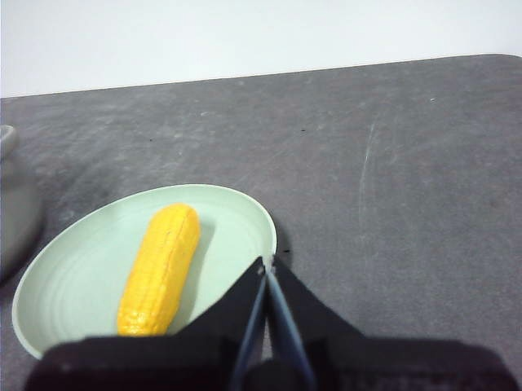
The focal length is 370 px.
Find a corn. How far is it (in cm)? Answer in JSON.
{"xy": [149, 303], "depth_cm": 23.7}
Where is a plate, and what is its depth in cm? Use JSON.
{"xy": [69, 291], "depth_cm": 29.8}
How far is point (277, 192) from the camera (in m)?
0.392
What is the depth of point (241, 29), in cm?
72.6
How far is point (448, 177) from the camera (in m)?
0.375
